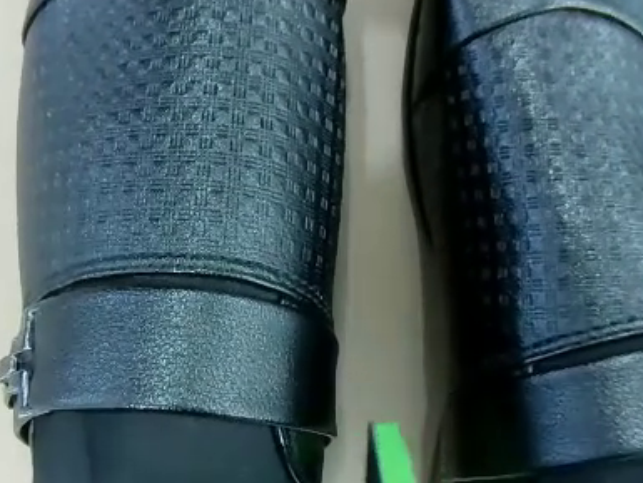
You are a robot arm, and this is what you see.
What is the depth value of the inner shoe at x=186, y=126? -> 0.113 m
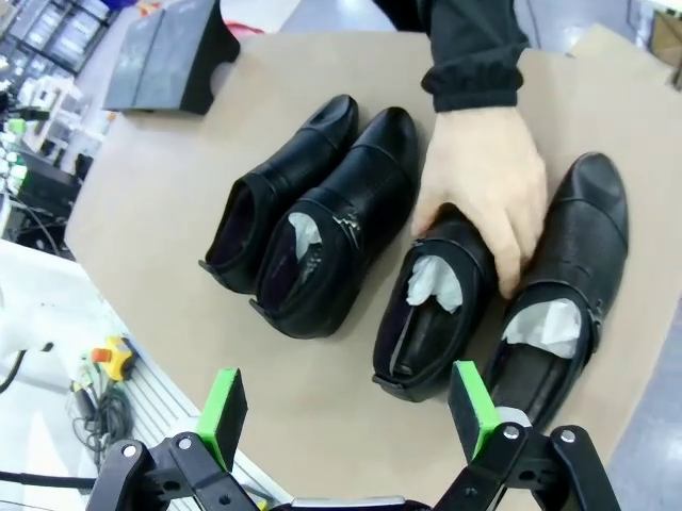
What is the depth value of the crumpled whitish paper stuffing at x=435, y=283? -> 0.311 m
